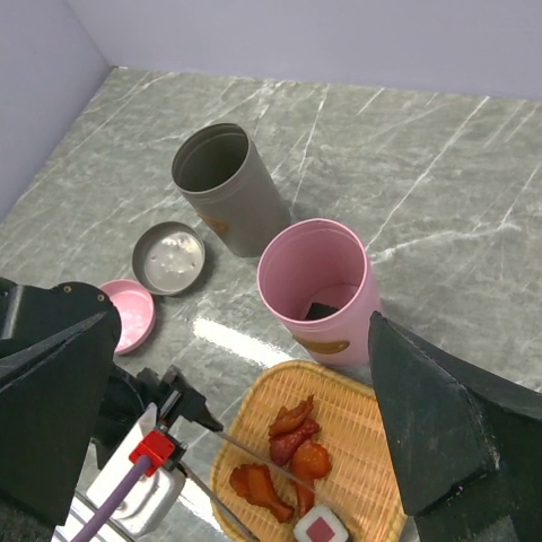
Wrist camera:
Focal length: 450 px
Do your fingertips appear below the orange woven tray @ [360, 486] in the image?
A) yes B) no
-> B
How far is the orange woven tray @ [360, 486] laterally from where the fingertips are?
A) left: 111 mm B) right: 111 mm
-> B
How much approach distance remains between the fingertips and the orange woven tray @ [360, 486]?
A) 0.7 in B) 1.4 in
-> B
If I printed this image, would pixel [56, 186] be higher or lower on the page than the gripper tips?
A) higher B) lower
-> A
